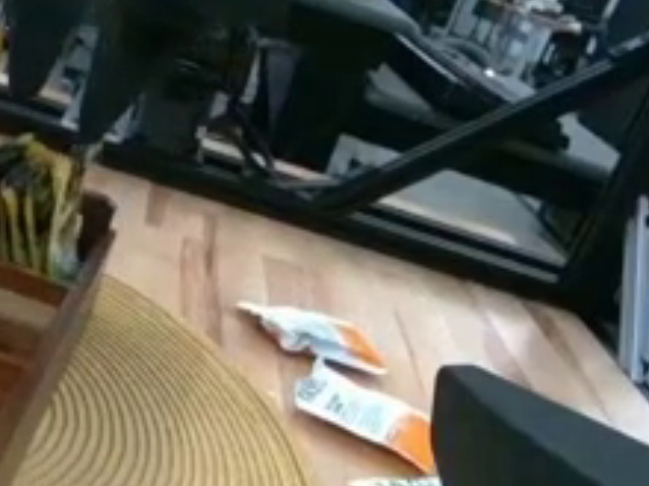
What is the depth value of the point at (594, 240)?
The camera is 87.3 cm from the point at (594, 240).
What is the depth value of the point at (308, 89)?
The camera is 117.9 cm from the point at (308, 89).
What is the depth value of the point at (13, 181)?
The camera is 41.0 cm from the point at (13, 181).
